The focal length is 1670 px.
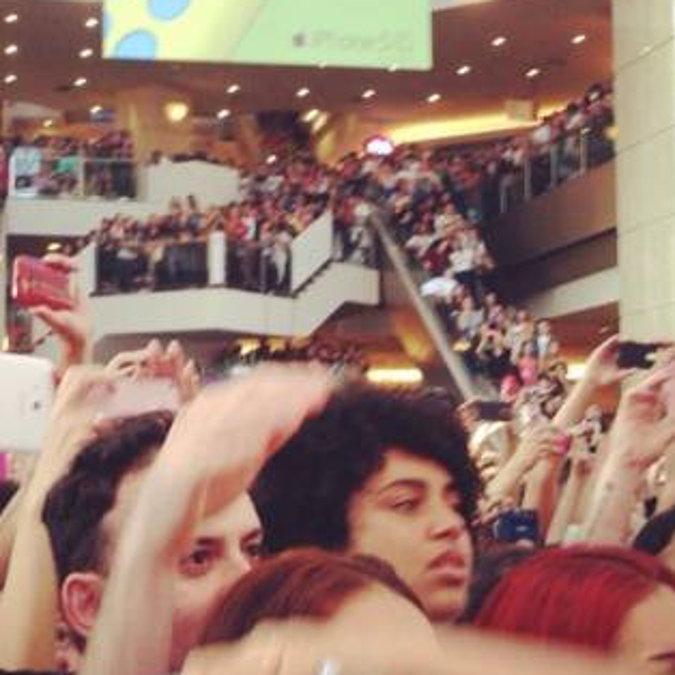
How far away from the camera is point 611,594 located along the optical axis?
191 cm

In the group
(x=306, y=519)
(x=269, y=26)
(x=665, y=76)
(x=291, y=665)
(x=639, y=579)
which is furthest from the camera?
(x=665, y=76)

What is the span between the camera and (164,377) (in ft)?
8.78

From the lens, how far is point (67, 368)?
8.93 feet

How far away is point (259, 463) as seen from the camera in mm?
1568

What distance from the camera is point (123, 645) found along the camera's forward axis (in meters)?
1.46

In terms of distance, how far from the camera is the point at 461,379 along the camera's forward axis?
54.9ft

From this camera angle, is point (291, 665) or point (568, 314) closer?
point (291, 665)

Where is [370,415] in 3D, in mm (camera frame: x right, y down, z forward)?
(48, 115, 2474)

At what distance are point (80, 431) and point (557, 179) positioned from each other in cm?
1701

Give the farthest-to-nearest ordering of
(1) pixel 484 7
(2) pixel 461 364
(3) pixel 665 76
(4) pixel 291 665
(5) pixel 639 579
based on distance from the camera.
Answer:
1. (1) pixel 484 7
2. (2) pixel 461 364
3. (3) pixel 665 76
4. (5) pixel 639 579
5. (4) pixel 291 665

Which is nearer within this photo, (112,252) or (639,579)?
(639,579)

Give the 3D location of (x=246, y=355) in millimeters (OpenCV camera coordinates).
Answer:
(-981, 195, 17944)

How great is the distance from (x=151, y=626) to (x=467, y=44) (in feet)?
71.5

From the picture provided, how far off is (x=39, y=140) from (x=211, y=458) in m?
20.2

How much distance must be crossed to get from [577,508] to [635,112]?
9.64 meters

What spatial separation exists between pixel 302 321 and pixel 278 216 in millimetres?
1529

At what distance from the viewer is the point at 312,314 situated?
18977 millimetres

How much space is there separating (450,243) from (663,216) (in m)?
5.23

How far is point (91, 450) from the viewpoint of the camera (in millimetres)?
2119

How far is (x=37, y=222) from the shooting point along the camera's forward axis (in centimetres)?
1954

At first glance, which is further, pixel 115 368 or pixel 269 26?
pixel 269 26

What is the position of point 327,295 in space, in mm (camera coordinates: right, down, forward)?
(-112, -481, 19179)
